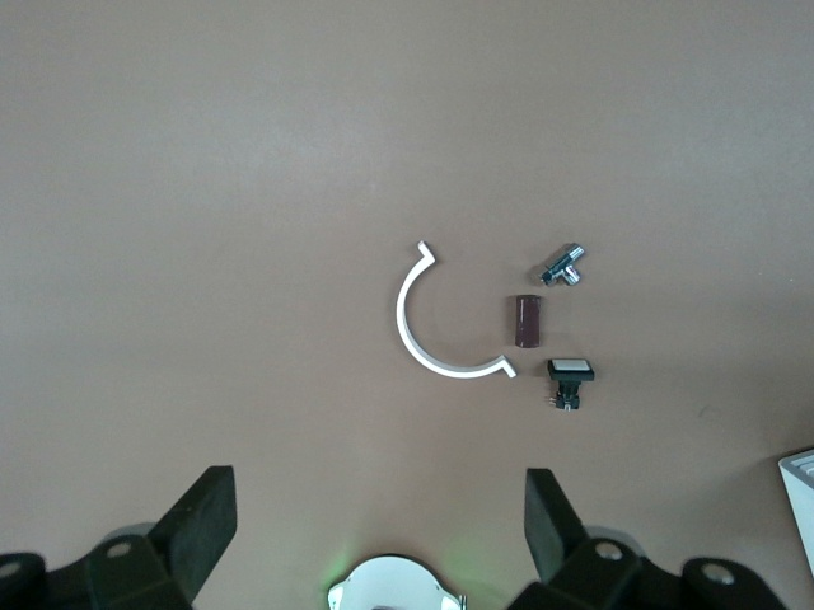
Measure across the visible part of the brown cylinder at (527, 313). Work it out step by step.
Actual size ~ 6.3 cm
Edge pixels: (526, 347), (529, 295)
Size in the image = sqrt((529 - 526)**2 + (347 - 295)**2) = 52 px
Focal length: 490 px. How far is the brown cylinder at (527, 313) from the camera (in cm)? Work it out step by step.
Depth = focal length * actual size / size in the image = 490 * 6.3 / 52 = 59.4 cm
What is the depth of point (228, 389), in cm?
66.8
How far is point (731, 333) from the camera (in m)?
0.591
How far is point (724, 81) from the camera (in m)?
0.537
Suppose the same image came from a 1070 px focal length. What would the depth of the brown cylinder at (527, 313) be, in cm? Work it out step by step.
Depth = focal length * actual size / size in the image = 1070 * 6.3 / 52 = 129.6 cm
